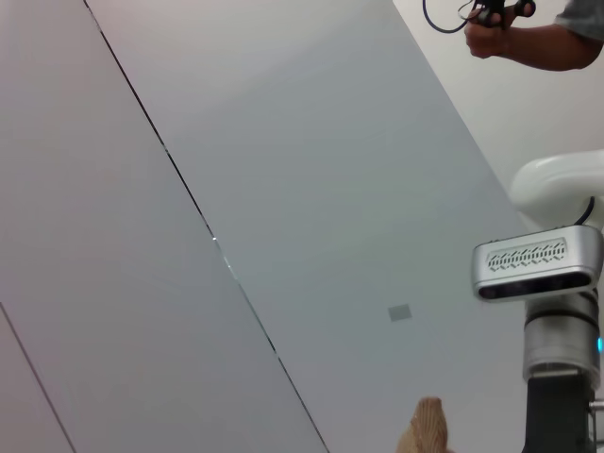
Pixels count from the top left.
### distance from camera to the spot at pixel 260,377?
around 0.862 m

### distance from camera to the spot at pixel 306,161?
around 0.877 m

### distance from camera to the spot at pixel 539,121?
around 2.058 m

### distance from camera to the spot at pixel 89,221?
around 0.716 m

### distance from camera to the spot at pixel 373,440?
around 0.868 m

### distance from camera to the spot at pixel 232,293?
around 0.912 m

